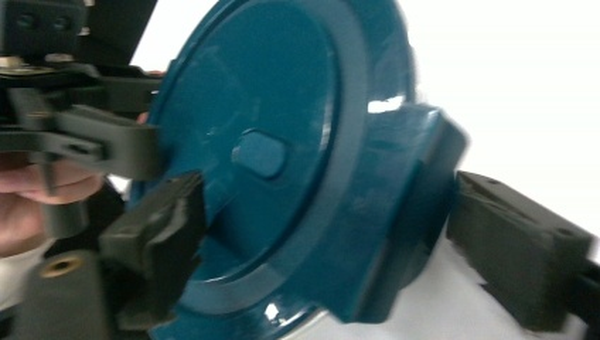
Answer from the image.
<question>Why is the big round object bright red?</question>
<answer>It isn't red; it is dark teal.</answer>
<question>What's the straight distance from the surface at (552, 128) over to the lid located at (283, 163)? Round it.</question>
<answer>10 cm.</answer>
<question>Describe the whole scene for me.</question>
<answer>A glossy dark teal, round object that looks like a lid fills the middle of the view, tilted on its side. Black gripper parts surround it at the left and right, and part of a hand shows at the left edge. The background is plain and very pale.</answer>
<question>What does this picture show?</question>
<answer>It shows a close-up of a round, shiny teal object, probably a lid, between the black parts of a gripper.</answer>
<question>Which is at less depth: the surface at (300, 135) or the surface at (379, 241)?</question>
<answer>The surface at (379, 241).</answer>
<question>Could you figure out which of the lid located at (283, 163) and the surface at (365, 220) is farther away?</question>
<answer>The lid located at (283, 163).</answer>
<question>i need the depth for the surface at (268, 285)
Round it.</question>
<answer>10 cm.</answer>
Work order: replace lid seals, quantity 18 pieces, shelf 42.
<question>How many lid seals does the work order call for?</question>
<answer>It calls for 18 pieces.</answer>
